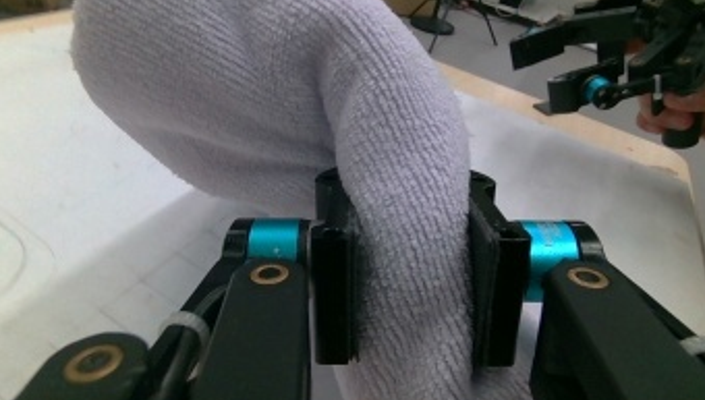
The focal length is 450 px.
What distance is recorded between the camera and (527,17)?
2.973 m

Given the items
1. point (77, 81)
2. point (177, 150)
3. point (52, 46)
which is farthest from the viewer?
point (52, 46)

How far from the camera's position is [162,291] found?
192 millimetres

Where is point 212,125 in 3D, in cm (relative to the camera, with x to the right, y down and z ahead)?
(-3.2, -1.7, 10.3)

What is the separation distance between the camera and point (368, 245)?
84 millimetres

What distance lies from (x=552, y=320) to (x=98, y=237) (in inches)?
7.99

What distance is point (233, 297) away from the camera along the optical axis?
66mm

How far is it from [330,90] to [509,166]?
10.24 inches

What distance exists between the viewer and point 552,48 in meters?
0.327

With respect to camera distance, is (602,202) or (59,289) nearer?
(59,289)

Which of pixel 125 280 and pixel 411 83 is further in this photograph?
pixel 125 280

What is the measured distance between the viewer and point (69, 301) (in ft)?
0.594

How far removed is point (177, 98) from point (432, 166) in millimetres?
58

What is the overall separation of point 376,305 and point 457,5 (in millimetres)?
3274

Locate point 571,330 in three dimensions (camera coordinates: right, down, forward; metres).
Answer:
(0.031, 0.018, 0.063)

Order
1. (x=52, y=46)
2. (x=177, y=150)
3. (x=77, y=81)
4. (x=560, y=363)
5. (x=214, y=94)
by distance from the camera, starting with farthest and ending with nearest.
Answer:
(x=52, y=46), (x=77, y=81), (x=177, y=150), (x=214, y=94), (x=560, y=363)

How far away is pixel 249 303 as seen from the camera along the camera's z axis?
0.065m

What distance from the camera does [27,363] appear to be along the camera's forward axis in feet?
0.525

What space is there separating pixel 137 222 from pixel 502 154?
0.821 feet

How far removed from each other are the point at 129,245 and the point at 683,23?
32.9 cm

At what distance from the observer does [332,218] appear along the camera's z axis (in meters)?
0.082

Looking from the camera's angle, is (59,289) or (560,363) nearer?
(560,363)

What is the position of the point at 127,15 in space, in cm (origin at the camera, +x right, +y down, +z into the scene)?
(-4.6, -3.8, 9.1)
